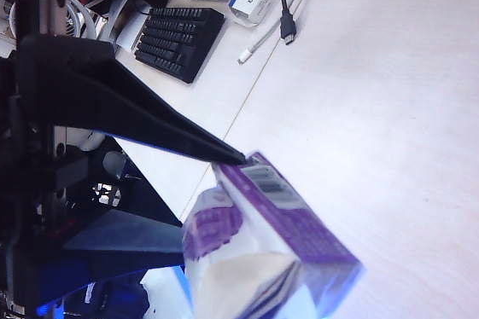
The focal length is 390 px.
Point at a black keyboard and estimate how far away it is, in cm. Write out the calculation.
Location: (179, 35)
Edge pixels: (162, 70), (190, 8)
Apparent size = sqrt((190 - 162)**2 + (70 - 8)**2) = 68 px
True size ~ 13.3 cm
Distance = focal length * true size / apparent size = 390 * 13.3 / 68 = 76.3 cm
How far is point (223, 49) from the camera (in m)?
0.683
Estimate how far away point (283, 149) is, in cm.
46.0
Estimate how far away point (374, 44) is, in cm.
40.9
